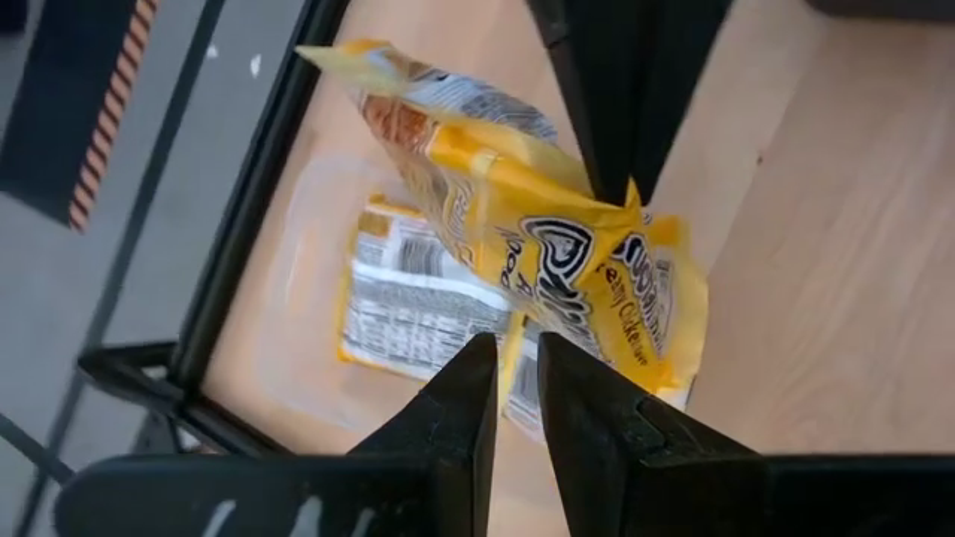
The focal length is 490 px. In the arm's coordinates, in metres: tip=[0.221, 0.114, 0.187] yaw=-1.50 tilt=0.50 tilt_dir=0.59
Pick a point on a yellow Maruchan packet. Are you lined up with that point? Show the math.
Yellow Maruchan packet: at (588, 263)
Spot straight below the gripper: (583, 330)
Gap right in the picture ≈ 0.014 m
Gap up in the picture ≈ 0.021 m
Picture right, in the arm's axes = (cos(yaw), sin(yaw)) = (cos(-1.50), sin(-1.50)) = (0.071, -0.997)
Picture up, in the arm's axes = (-sin(yaw), cos(yaw)) = (0.997, 0.071)
Move = gap right × picture right + gap up × picture up = 0.014 × (0.071, -0.997) + 0.021 × (0.997, 0.071) = (0.022, -0.012) m
New position = tip + move = (0.221, 0.114) + (0.022, -0.012) = (0.243, 0.102) m
Length of the move = √(0.022² + (-0.012)²) = 0.025 m
Lined up (within 0.02 m)? 0.025 ≥ 0.02, so no
